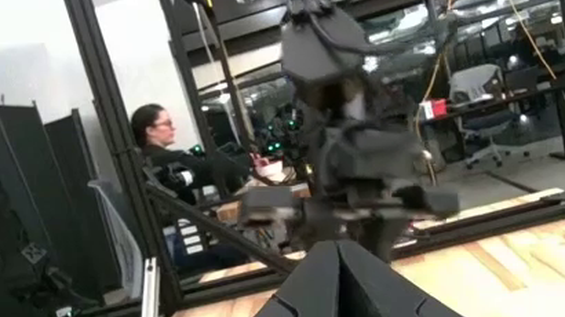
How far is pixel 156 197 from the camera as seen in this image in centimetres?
77.5

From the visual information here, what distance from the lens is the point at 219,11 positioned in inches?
146.28

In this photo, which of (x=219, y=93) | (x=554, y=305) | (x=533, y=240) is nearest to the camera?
(x=554, y=305)

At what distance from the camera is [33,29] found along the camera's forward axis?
3585mm

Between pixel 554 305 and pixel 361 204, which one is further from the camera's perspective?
pixel 554 305

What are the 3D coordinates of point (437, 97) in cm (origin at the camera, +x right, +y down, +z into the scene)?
(125.2, -49.1, 361.2)

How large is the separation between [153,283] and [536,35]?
3866 mm

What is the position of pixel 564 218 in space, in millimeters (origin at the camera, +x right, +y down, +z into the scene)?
(457, 97, 699)

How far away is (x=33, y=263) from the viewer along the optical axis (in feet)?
2.484

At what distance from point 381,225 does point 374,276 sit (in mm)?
270

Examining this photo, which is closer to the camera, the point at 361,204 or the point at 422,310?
the point at 422,310

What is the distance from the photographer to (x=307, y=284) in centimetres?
7.8

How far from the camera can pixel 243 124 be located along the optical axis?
345.5 centimetres

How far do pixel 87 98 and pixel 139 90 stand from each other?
0.405 meters

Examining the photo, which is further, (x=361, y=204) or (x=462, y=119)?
(x=462, y=119)

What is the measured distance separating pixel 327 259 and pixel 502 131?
13.280ft

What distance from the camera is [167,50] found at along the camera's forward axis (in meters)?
3.611

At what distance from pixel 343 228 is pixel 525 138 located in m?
3.894

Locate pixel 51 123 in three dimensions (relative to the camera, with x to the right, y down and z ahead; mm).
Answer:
(-1776, -265, 3546)

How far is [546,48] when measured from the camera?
3616 mm

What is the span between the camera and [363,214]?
0.341 meters

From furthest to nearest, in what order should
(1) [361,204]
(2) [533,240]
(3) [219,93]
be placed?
1. (3) [219,93]
2. (2) [533,240]
3. (1) [361,204]

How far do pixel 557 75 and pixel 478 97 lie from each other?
0.704 m
